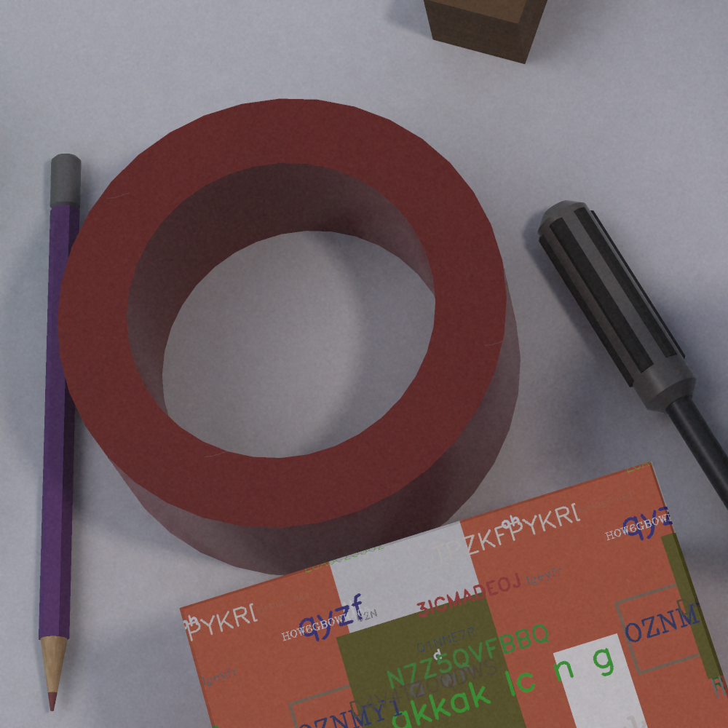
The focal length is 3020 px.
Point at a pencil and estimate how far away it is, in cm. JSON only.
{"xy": [57, 434], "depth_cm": 77.6}
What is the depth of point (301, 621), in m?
0.683
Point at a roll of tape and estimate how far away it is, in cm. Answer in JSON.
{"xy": [237, 206], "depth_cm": 76.8}
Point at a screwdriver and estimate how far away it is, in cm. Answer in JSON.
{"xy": [630, 327], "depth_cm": 75.8}
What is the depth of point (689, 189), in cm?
78.4
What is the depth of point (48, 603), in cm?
76.2
